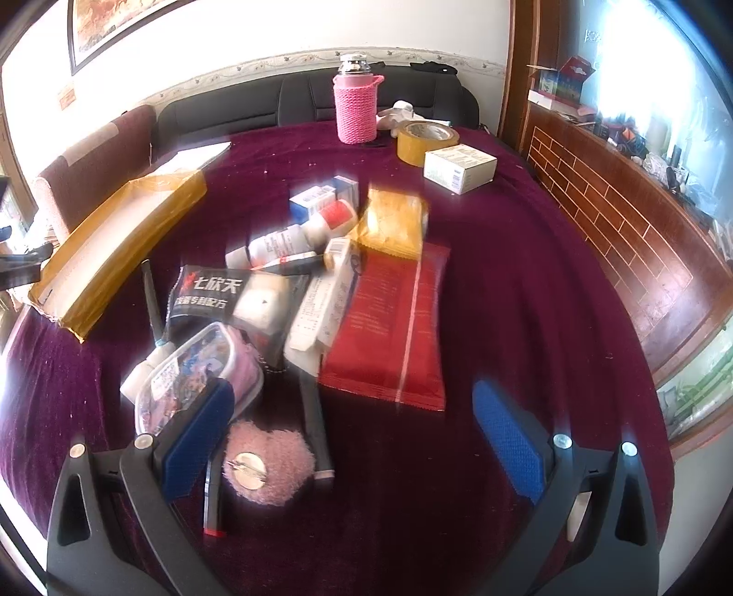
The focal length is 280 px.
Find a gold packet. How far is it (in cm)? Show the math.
Position in the image: (393, 220)
Endpoints: (363, 215), (425, 230)
Apparent span = √((425 - 363)² + (230 - 215)²) = 64 px
True span ≈ 5.5 cm
Depth = focal length · true span / apparent span = 280 · 5.5 / 64 = 24.1 cm
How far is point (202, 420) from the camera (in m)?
0.077
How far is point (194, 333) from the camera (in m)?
0.184
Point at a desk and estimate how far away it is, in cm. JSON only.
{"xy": [526, 284], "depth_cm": 23.8}
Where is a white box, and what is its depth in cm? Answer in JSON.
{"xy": [458, 168], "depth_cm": 32.6}
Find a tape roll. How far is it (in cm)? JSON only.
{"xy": [423, 140], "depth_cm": 37.4}
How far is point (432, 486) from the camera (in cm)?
13.8
